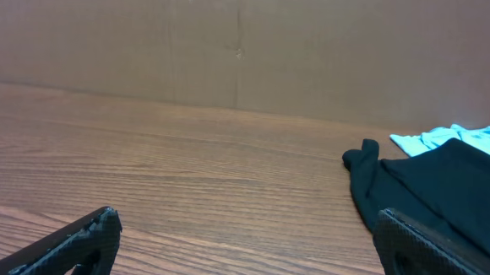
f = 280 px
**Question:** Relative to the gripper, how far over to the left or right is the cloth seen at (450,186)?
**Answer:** The lateral move that lines the hand up with the cloth seen at (450,186) is 299 mm right.

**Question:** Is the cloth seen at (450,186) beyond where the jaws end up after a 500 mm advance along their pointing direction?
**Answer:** No

